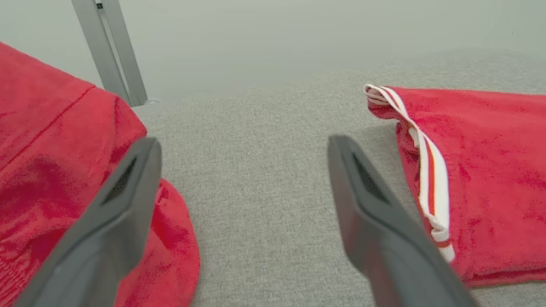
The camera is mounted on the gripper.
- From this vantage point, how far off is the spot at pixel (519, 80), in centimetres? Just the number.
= 45.0
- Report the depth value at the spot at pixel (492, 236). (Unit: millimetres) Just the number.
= 248
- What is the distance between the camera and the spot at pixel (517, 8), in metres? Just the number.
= 0.824
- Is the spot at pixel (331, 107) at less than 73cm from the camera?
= yes
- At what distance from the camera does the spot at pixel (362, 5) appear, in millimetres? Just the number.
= 774
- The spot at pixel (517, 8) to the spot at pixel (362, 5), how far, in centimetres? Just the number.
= 30.5
